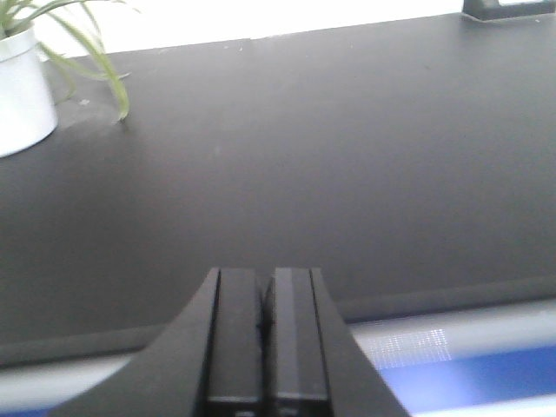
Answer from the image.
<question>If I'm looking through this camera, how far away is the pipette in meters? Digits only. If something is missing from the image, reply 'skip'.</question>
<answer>skip</answer>
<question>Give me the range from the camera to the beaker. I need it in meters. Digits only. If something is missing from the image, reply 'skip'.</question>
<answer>skip</answer>
